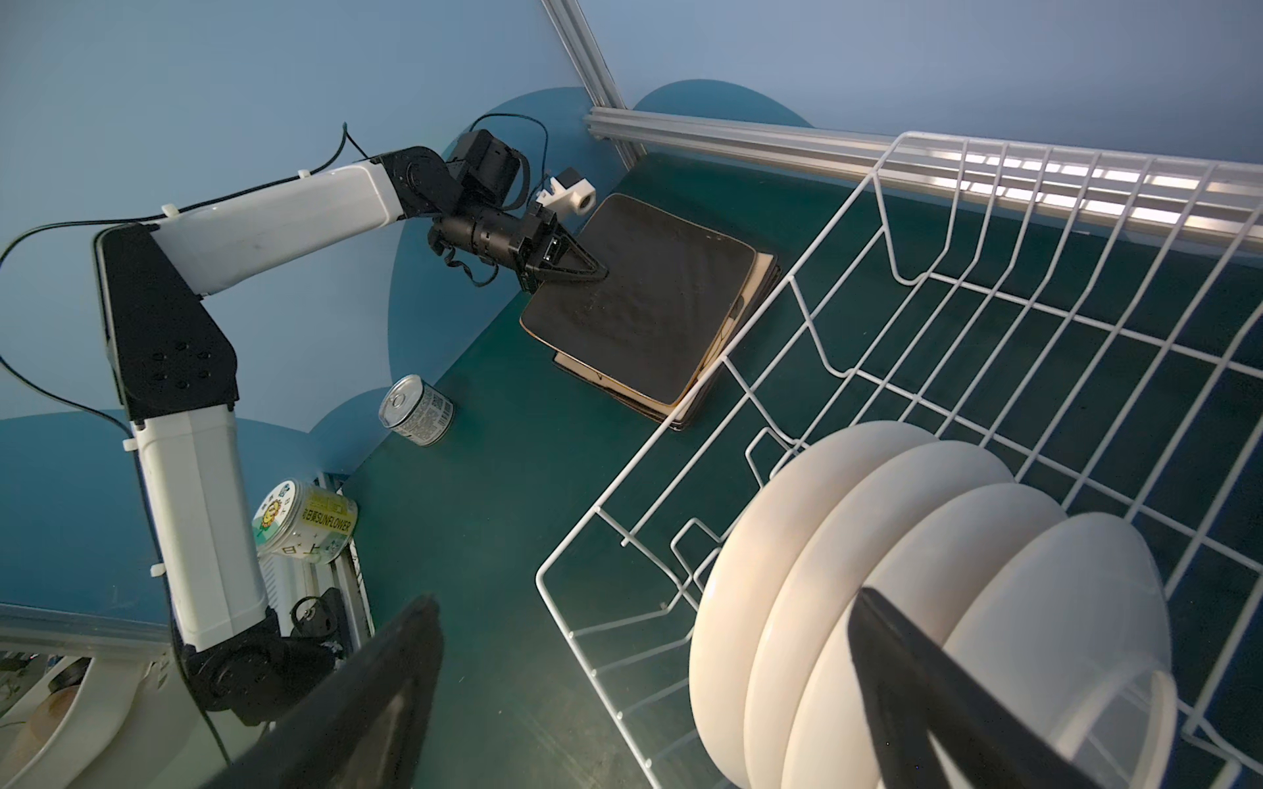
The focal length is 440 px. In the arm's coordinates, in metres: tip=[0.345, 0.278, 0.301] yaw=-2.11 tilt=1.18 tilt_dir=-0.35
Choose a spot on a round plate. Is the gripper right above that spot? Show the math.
Round plate: at (783, 516)
Spot straight below the gripper: (753, 669)
Gap right in the image ~ 0.025 m
Gap up in the image ~ 0.049 m
Image right, in the arm's axes = (cos(yaw), sin(yaw)) = (cos(-2.11), sin(-2.11)) = (-0.513, -0.858)
Image up, in the arm's axes = (-sin(yaw), cos(yaw)) = (0.858, -0.513)
Move = gap right * image right + gap up * image up = 0.025 * (-0.513, -0.858) + 0.049 * (0.858, -0.513) = (0.029, -0.047) m
New position = tip + move = (0.345, 0.278) + (0.029, -0.047) = (0.374, 0.231) m
Distance to move = sqrt(0.029**2 + (-0.047)**2) = 0.055 m
Lined up (within 0.02 m)? 0.055 >= 0.02, so no
